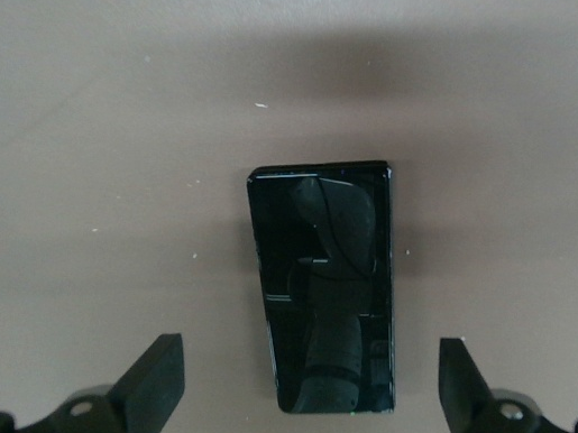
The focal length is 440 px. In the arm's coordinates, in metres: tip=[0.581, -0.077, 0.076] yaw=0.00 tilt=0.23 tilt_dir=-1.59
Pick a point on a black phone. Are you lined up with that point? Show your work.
Black phone: pixel (320, 215)
Spot straight below the gripper: (322, 262)
Gap right in the picture ≈ -0.001 m
Gap up in the picture ≈ 0.026 m
Picture right, in the arm's axes = (cos(yaw), sin(yaw)) = (cos(0.00), sin(0.00)) = (1.000, 0.000)
Picture up, in the arm's axes = (-sin(yaw), cos(yaw)) = (0.000, 1.000)
Move = gap right * picture right + gap up * picture up = -0.001 * (1.000, 0.000) + 0.026 * (0.000, 1.000) = (-0.001, 0.026) m
Goal = tip + move = (0.581, -0.077) + (-0.001, 0.026) = (0.580, -0.051) m
Distance to move = sqrt((-0.001)^2 + 0.026^2) = 0.026 m
Lined up (within 0.02 m)? 0.026 >= 0.02, so no
